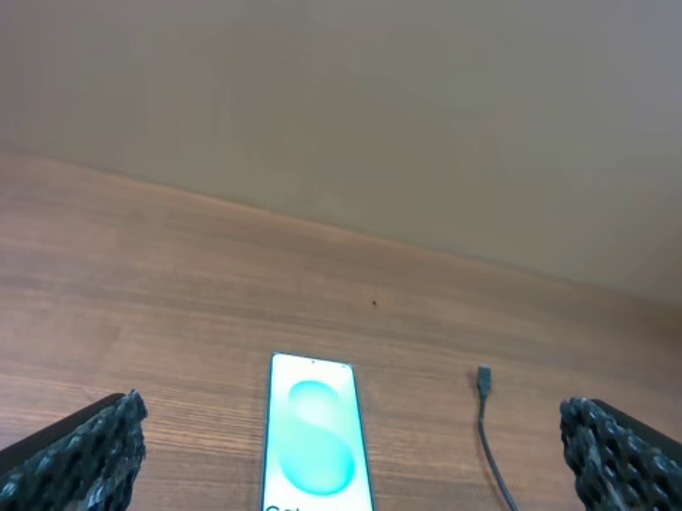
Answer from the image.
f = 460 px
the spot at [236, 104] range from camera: 55.6 cm.
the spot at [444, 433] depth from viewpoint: 35.6 cm.
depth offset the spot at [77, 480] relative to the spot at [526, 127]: -51.1 cm.
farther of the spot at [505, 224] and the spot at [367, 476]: The spot at [505, 224].
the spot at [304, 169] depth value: 60.2 cm.
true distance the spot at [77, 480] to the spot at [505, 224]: 65.2 cm.
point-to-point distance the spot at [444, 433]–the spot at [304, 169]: 37.3 cm.
